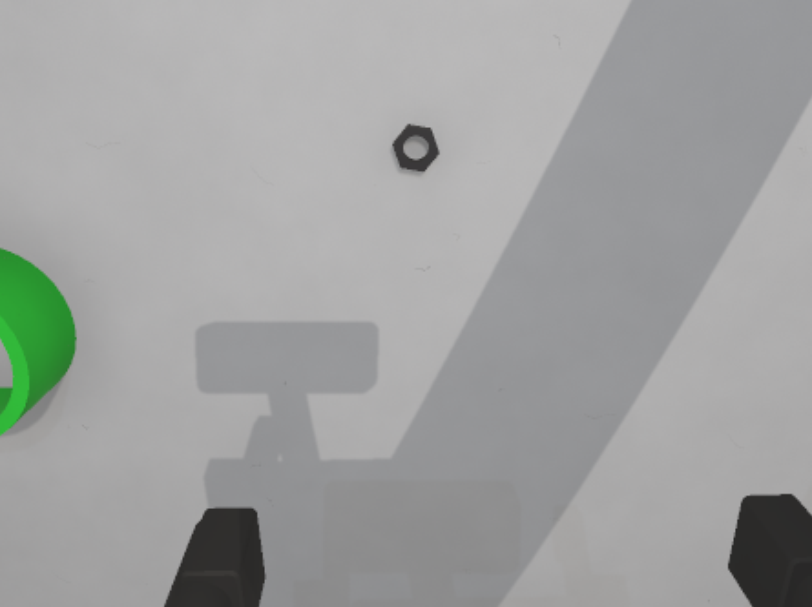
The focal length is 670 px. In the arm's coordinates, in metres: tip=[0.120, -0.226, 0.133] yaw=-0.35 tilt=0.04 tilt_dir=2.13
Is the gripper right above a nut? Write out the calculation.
Nut: pixel (422, 161)
Where the gripper would land: (440, 221)
Error right in the image ~ -0.009 m
Error up in the image ~ 0.032 m
Image right, in the arm's axes = (cos(yaw), sin(yaw)) = (cos(-0.35), sin(-0.35)) = (0.939, -0.343)
Image up, in the arm's axes = (-sin(yaw), cos(yaw)) = (0.343, 0.939)
Move = error right * image right + error up * image up = -0.009 * (0.939, -0.343) + 0.032 * (0.343, 0.939) = (0.003, 0.033) m
Goal = tip + move = (0.120, -0.226) + (0.003, 0.033) = (0.123, -0.193) m
Distance to move = sqrt(0.003**2 + 0.033**2) = 0.033 m
Lined up (within 0.02 m)? 0.033 >= 0.02, so no
